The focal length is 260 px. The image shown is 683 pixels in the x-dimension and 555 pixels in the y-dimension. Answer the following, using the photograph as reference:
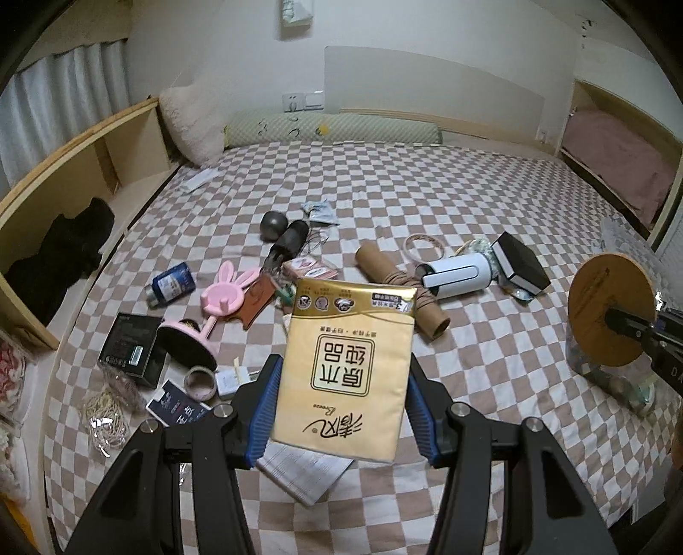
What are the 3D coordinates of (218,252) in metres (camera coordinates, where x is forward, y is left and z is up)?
(0.483, 0.240, 0.082)

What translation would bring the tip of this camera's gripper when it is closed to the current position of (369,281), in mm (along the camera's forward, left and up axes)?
(324, -55, 56)

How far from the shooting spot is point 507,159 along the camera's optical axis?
2.903 ft

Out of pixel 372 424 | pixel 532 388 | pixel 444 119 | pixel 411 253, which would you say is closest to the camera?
pixel 372 424

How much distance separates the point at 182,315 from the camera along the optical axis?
1.266 feet

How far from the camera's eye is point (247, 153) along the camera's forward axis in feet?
2.67

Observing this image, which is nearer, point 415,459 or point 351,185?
point 415,459

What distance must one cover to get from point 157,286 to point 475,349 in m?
0.52

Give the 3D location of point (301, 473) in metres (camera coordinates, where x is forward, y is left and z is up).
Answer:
(0.234, 0.039, -0.194)

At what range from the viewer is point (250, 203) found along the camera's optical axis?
60.3cm

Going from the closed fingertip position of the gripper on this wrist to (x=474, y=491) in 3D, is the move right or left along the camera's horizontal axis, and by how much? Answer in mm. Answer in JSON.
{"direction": "right", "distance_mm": 33}

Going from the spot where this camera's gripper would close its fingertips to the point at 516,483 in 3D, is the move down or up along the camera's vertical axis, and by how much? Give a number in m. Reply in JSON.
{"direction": "down", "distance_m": 0.021}

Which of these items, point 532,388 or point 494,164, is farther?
point 494,164

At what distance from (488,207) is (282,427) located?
75.0 centimetres

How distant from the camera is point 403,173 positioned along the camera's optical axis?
2.387ft

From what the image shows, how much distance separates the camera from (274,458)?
23.8cm

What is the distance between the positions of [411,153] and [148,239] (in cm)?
88.9

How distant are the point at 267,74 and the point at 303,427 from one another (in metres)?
1.17

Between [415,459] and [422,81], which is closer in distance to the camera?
[415,459]

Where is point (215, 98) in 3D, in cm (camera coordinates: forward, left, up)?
(75.6, 49.6, 78.9)

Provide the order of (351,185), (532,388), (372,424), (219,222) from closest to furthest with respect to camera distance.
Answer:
(372,424) < (532,388) < (219,222) < (351,185)

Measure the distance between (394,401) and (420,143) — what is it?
1.09m

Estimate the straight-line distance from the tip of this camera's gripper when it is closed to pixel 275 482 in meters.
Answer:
0.23

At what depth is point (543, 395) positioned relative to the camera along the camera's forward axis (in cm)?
28.9

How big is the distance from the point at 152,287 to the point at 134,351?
0.13 metres

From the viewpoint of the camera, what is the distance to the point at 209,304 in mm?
375

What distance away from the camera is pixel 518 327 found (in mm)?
378
